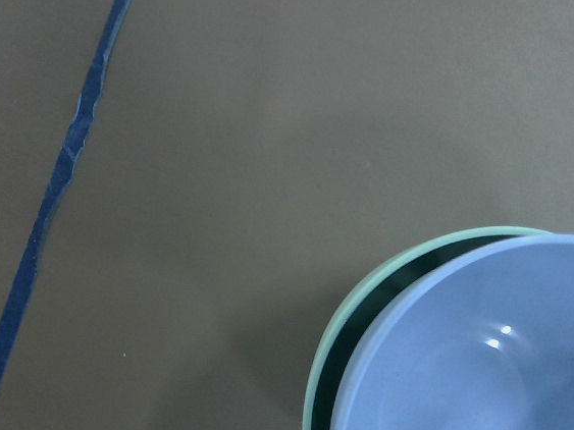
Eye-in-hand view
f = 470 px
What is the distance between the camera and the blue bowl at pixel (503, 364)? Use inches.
7.7 inches

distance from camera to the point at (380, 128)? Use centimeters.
23.6 centimeters

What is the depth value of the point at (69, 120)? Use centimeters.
22.6 centimeters

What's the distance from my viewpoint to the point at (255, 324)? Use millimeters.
233 millimeters

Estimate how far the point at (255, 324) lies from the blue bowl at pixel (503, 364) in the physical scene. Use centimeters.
11.3 centimeters

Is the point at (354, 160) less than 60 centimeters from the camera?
yes

